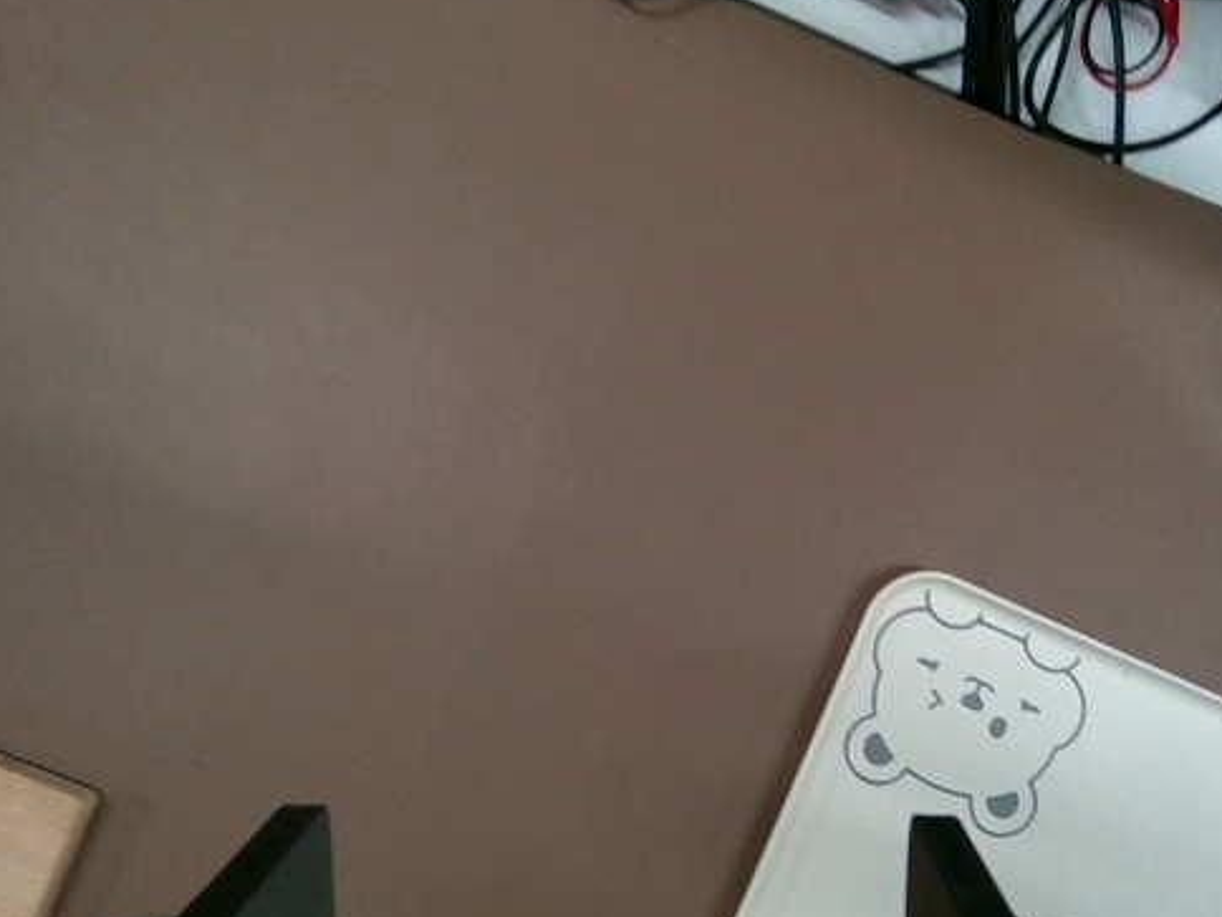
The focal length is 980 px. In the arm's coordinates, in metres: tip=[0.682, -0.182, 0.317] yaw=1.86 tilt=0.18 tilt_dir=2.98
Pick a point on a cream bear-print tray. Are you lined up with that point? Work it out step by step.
Cream bear-print tray: at (1147, 817)
Spot straight below the gripper: (613, 672)
Gap right in the image ≈ 0.269 m
Gap up in the image ≈ -0.079 m
Image right, in the arm's axes = (cos(yaw), sin(yaw)) = (cos(1.86), sin(1.86)) = (-0.285, 0.958)
Image up, in the arm's axes = (-sin(yaw), cos(yaw)) = (-0.958, -0.285)
Move = gap right × image right + gap up × image up = 0.269 × (-0.285, 0.958) + (-0.079) × (-0.958, -0.285) = (-0.001, 0.280) m
Goal = tip + move = (0.682, -0.182) + (-0.001, 0.280) = (0.681, 0.098) m
Distance to move = √((-0.001)² + 0.280²) = 0.280 m
Lined up (within 0.02 m)? 0.280 ≥ 0.02, so no
